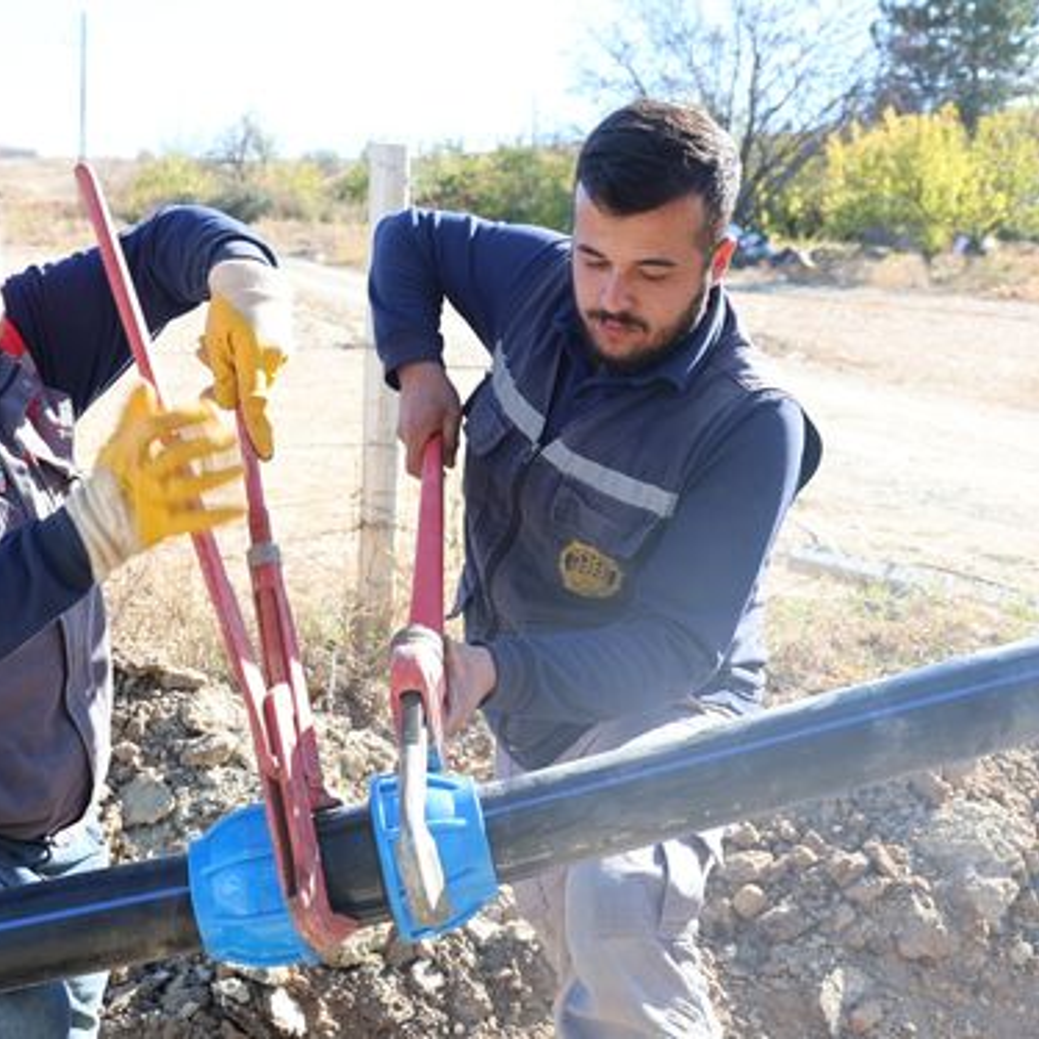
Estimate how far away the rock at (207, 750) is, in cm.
385.9
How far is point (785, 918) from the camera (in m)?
3.52
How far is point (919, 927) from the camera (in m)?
3.44
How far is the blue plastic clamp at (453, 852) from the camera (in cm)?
156.6
